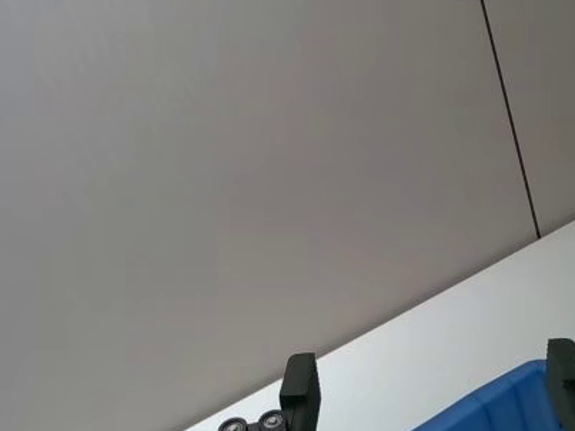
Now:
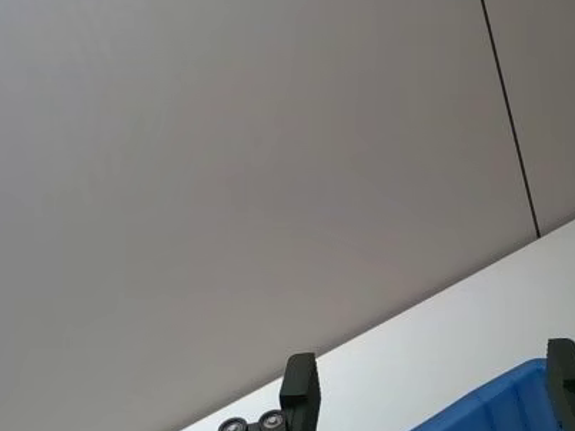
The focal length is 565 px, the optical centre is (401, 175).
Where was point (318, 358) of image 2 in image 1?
[318, 359]
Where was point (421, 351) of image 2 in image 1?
[421, 352]
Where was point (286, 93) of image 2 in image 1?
[285, 94]
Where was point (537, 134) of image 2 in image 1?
[537, 135]
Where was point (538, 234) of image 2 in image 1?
[538, 235]
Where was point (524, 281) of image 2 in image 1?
[524, 282]
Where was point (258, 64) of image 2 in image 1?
[258, 66]
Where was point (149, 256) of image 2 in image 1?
[149, 257]
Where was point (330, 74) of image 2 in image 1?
[330, 75]
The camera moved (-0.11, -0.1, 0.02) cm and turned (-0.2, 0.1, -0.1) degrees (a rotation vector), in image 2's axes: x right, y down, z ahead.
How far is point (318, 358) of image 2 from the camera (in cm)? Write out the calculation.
Match in image 1: (318, 359)
Lens distortion: small
Without the rotation = (318, 359) rotated by (0.2, -0.1, 0.1) degrees = (317, 357)
Shift in x = 317 - 318 = -1 px, too small to triangulate
Depth by eye ≈ 54.4 cm
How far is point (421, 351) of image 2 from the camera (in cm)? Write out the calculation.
Match in image 1: (421, 352)
Lens distortion: small
Without the rotation = (421, 352) rotated by (0.2, -0.1, 0.1) degrees = (420, 350)
Shift in x = 420 - 421 = -1 px, too small to triangulate
Depth by eye ≈ 51.2 cm
